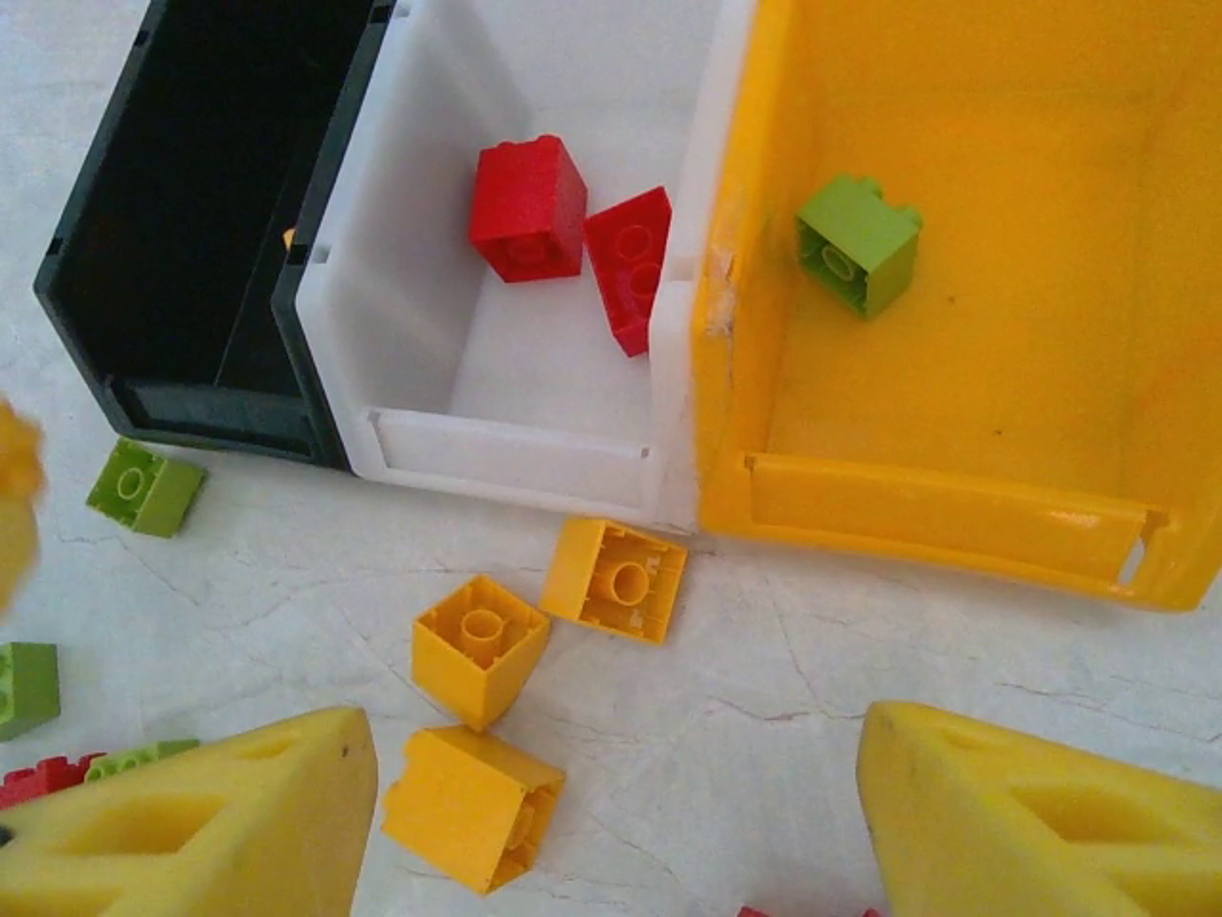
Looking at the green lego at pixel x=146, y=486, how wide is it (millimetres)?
Just about 40 mm.
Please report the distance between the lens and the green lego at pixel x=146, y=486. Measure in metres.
I'd say 0.303 m.
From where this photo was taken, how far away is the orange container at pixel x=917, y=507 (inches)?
It's about 7.3 in away.
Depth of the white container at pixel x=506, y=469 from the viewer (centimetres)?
I'd say 23.1 cm.
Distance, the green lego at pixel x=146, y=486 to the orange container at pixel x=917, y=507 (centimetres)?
Roughly 28.8 cm.
